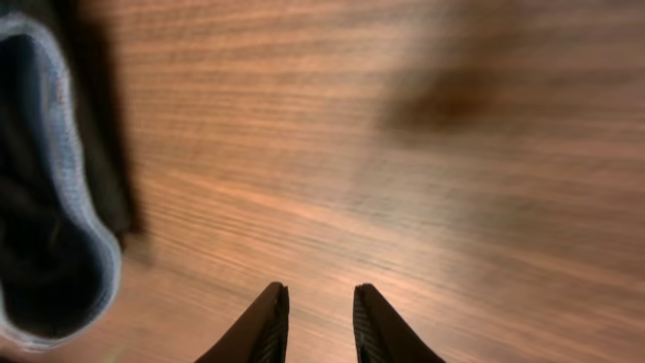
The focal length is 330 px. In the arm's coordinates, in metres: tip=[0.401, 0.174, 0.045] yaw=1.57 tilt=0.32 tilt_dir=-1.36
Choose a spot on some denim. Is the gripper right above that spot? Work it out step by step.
Denim: pixel (52, 125)
Where the gripper would land: (357, 206)
Error right in the image ~ -0.156 m
Error up in the image ~ 0.022 m
Image right, in the arm's axes = (cos(yaw), sin(yaw)) = (cos(1.57), sin(1.57)) = (0.001, 1.000)
Image up, in the arm's axes = (-sin(yaw), cos(yaw)) = (-1.000, 0.001)
Move = error right * image right + error up * image up = -0.156 * (0.001, 1.000) + 0.022 * (-1.000, 0.001) = (-0.022, -0.156) m
Goal = tip + move = (0.401, 0.174) + (-0.022, -0.156) = (0.379, 0.018) m
Distance to move = sqrt((-0.022)**2 + (-0.156)**2) = 0.158 m
Lined up (within 0.02 m)? 0.158 >= 0.02, so no
